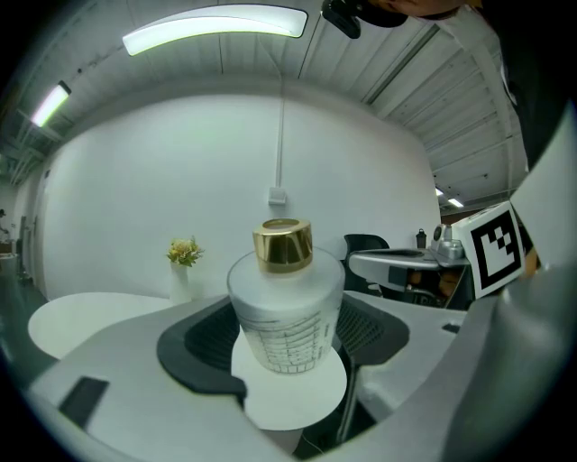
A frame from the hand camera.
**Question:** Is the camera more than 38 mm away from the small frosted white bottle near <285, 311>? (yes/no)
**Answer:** Yes.

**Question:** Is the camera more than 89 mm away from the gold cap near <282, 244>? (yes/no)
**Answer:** No.

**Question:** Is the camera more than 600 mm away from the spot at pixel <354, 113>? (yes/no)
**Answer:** Yes.

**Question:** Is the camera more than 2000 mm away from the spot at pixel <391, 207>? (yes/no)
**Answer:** No.

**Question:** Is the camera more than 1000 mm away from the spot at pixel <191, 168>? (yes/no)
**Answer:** No.

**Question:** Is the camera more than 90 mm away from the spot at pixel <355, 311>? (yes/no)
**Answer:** No.

